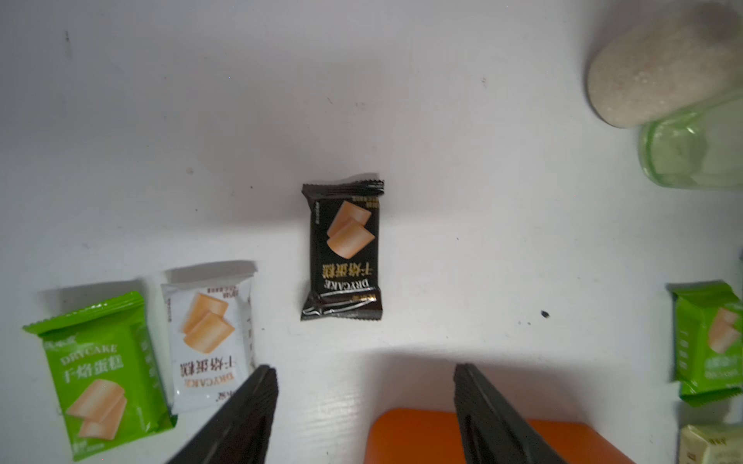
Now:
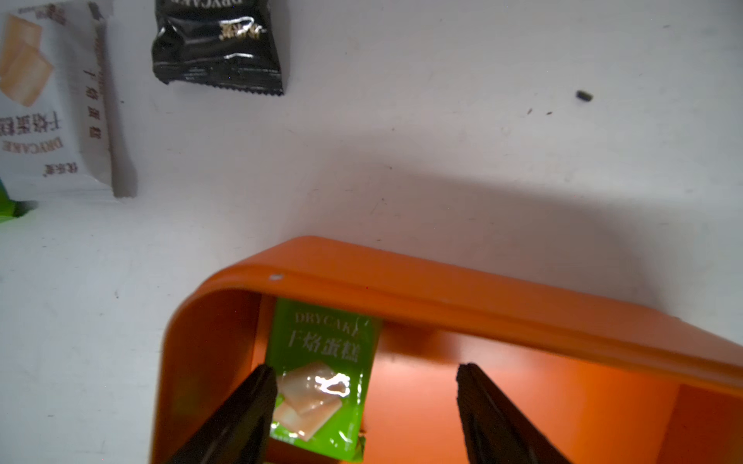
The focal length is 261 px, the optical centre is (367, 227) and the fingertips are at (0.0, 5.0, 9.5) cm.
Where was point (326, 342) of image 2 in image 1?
out of view
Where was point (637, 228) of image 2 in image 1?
[574, 381]
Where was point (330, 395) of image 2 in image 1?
out of view
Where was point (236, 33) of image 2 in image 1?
[360, 299]
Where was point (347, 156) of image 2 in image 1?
[420, 354]
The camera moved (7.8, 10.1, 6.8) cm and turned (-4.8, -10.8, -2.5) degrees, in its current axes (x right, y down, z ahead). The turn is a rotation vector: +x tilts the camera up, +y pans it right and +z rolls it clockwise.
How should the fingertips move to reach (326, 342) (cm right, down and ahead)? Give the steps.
Match in image 1: out of view, so can't triangulate
Depth by eye ≈ 10.1 cm
Right of the camera ≈ -1.6 cm
Down from the camera ≈ 4.2 cm
Offset = (right, down, depth) − fingertips = (-1.6, 4.2, 10.1) − (0.0, 5.0, 9.5) = (-1.6, -0.8, 0.6) cm
Between the fingers? maybe
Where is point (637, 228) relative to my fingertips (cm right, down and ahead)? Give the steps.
Match in image 1: (574, 381)
Lens distortion: small, but non-square pixels can throw off triangulation
Depth by eye ≈ 10.6 cm
Right of the camera = (x − centre x) × depth ÷ focal length = (637 − 367) × 10.6 ÷ 261 = 11.0 cm
Down from the camera = (y − centre y) × depth ÷ focal length = (228 − 227) × 10.6 ÷ 261 = 0.0 cm
Offset = (right, down, depth) − fingertips = (11.0, 0.0, 10.6) − (0.0, 5.0, 9.5) = (11.0, -5.0, 1.1) cm
Between the fingers? no
